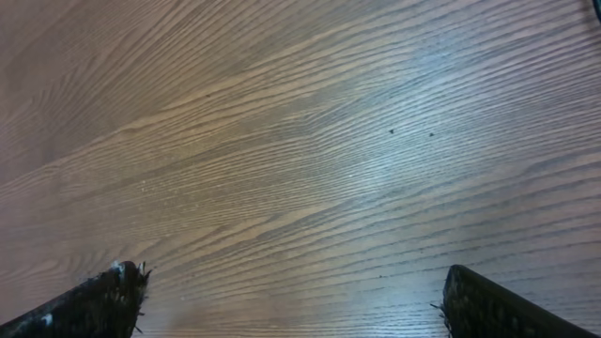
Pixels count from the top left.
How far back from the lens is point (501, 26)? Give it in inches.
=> approx. 9.2 in
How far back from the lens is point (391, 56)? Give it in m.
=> approx. 0.269 m
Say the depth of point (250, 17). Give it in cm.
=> approx. 32.9 cm
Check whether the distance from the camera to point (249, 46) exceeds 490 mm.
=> no
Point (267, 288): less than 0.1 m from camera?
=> no
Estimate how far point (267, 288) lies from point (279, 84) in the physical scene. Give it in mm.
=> approx. 220 mm
